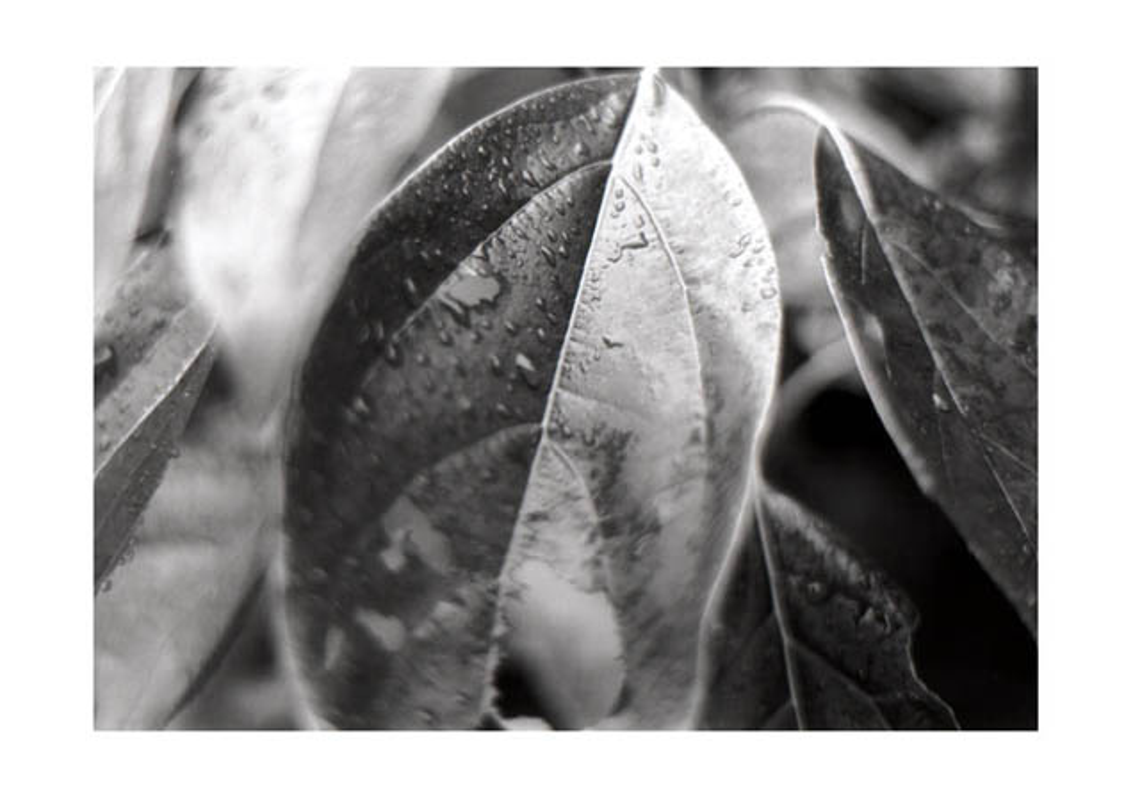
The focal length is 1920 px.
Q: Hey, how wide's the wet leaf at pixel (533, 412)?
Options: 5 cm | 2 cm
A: 5 cm
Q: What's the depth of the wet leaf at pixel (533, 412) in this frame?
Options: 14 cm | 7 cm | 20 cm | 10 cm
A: 20 cm
